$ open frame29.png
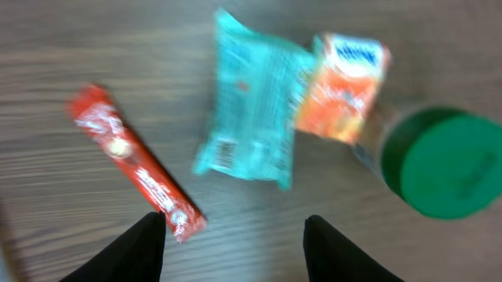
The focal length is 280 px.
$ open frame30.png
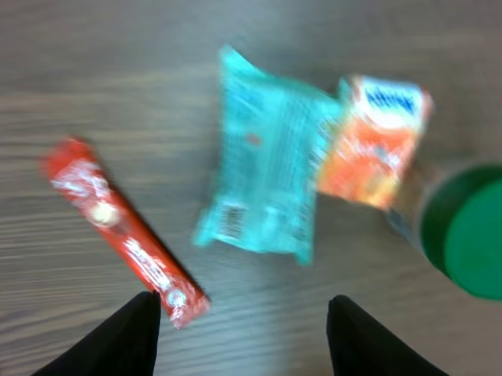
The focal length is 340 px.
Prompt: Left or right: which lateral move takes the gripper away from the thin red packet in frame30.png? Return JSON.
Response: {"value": "right"}

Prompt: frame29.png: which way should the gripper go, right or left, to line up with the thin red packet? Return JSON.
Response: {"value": "left"}

